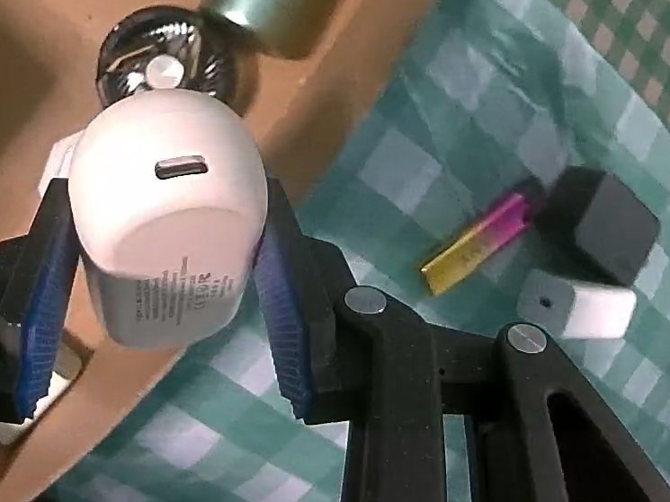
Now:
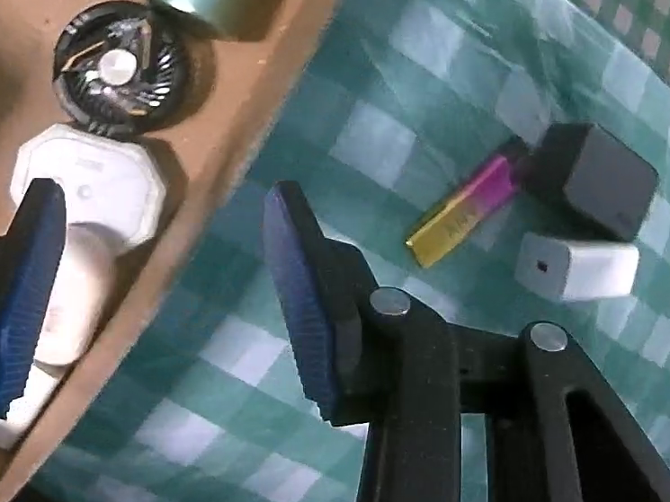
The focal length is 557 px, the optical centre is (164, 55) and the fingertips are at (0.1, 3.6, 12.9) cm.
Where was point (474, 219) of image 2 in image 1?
[486, 251]
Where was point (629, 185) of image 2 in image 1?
[633, 232]
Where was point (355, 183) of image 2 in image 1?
[377, 207]
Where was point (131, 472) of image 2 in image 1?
[127, 473]
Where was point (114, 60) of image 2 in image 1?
[163, 66]
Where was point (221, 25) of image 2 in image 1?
[272, 41]
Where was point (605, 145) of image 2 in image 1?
[616, 192]
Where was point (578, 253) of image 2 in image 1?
[581, 293]
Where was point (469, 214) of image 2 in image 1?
[483, 246]
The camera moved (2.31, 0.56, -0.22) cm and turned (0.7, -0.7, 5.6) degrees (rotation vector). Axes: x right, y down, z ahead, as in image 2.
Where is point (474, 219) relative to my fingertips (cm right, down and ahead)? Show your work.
Match in image 1: (486, 251)
Lens distortion: too large to triangulate
Depth ~ 23.2 cm
Right of the camera ~ 15.1 cm
Down from the camera ~ 8.0 cm
Offset = (right, down, depth) - fingertips = (15.1, 8.0, 23.2) - (0.1, 3.6, 12.9) = (15.0, 4.4, 10.3) cm
Is that point where the fingertips would close? no
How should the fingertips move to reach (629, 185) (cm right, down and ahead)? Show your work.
Match in image 1: (633, 232)
Lens distortion: too large to triangulate
Depth ~ 19.7 cm
Right of the camera ~ 23.1 cm
Down from the camera ~ 6.4 cm
Offset = (right, down, depth) - fingertips = (23.1, 6.4, 19.7) - (0.1, 3.6, 12.9) = (23.0, 2.8, 6.8) cm
Is that point where the fingertips would close? no
